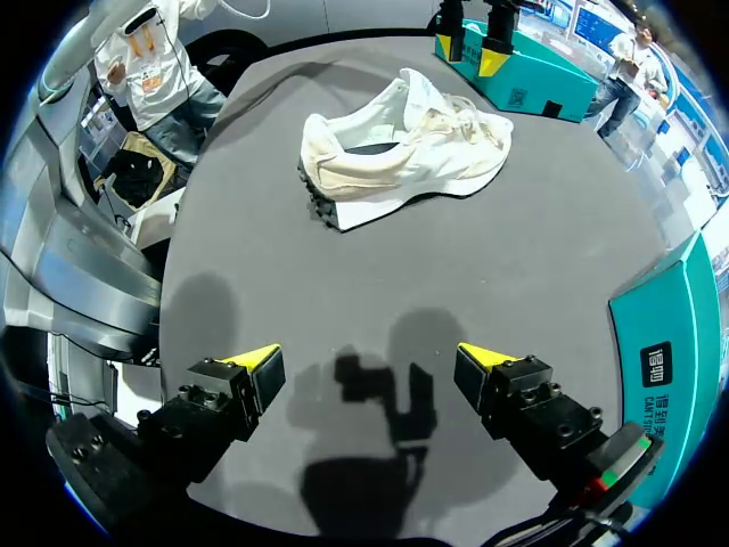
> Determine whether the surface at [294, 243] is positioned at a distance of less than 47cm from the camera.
yes
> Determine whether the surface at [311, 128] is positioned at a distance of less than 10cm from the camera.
no
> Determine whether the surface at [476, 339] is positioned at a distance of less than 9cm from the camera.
no
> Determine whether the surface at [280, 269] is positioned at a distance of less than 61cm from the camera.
yes
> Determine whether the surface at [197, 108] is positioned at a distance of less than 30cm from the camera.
no
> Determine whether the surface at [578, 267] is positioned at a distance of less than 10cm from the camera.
no
